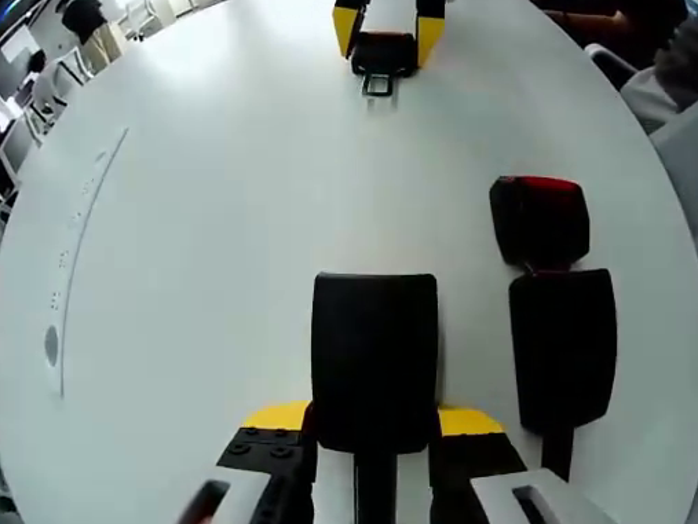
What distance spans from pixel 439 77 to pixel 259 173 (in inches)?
6.23

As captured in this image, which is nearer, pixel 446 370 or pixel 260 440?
pixel 260 440

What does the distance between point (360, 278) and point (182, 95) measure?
283mm

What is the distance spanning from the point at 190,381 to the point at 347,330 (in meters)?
0.10

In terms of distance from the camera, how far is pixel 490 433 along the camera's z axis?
71mm

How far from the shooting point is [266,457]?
6.7 centimetres

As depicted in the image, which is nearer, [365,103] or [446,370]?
[446,370]

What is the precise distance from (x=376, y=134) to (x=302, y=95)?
0.08 m

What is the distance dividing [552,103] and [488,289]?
184 millimetres

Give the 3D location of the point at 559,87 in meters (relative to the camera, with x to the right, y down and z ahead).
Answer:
(0.192, -0.166, 0.182)

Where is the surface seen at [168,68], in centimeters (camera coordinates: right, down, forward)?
(-25.0, -26.2, 27.4)

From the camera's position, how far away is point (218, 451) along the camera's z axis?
0.12m

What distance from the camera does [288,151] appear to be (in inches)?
6.99

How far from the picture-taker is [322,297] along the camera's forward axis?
4.21 inches

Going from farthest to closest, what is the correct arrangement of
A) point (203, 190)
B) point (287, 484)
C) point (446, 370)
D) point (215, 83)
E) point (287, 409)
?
point (215, 83), point (203, 190), point (446, 370), point (287, 409), point (287, 484)

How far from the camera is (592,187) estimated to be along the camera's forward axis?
0.475ft

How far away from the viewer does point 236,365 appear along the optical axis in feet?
0.44

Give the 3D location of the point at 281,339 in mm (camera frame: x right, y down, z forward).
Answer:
(-33, 38, 137)

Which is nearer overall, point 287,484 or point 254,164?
point 287,484

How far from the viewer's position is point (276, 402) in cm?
12.7

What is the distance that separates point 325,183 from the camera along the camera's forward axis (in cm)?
16.5

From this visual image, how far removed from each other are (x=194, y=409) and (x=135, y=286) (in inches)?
3.63

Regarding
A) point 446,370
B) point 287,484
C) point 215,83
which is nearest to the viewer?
point 287,484
